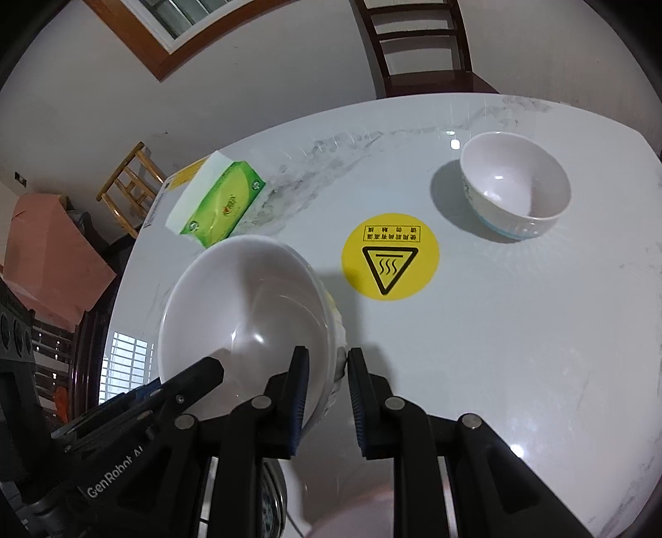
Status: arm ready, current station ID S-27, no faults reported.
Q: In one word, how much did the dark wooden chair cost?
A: Unknown
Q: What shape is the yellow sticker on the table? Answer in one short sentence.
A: The yellow sticker is round.
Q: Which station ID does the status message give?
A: Station S-27
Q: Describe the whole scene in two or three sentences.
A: A black robot gripper holds a large white bowl over a glossy white table with grey marbling. A smaller bowl, a green and white pack and a yellow sticker are also on the table. Wooden chairs stand around it, near a pale wall with a wood-framed window.
Q: What distance is there between the yellow warning sticker located at [390, 256] and the spot at pixel [251, 476]? Tell me briefly.
A: Estimated: 0.220 m.
